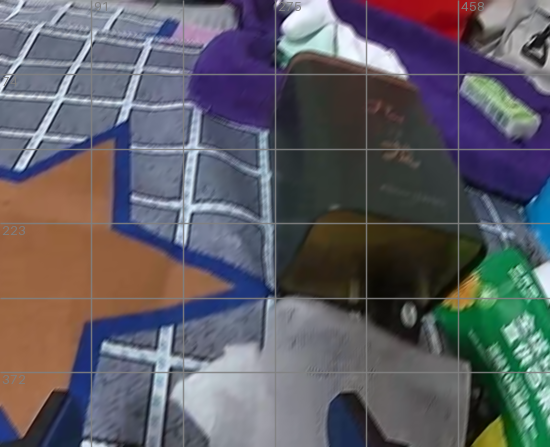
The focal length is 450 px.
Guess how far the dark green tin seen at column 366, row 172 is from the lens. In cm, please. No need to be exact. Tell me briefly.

That's 17 centimeters.

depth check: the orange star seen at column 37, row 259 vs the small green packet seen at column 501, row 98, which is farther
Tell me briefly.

The small green packet is the farther one.

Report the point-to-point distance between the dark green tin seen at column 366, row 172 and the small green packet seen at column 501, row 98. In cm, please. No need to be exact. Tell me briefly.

Around 30 centimeters, point to point.

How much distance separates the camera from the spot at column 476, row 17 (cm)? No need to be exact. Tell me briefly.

About 44 centimeters.

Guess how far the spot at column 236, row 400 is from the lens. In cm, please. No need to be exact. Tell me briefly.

That's 15 centimeters.

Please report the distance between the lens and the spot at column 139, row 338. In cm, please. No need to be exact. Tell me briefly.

16 centimeters, roughly.

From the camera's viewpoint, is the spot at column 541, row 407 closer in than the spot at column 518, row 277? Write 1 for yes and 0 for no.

1

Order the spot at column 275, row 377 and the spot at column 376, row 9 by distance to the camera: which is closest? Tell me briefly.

Pretty sure it's the spot at column 275, row 377.

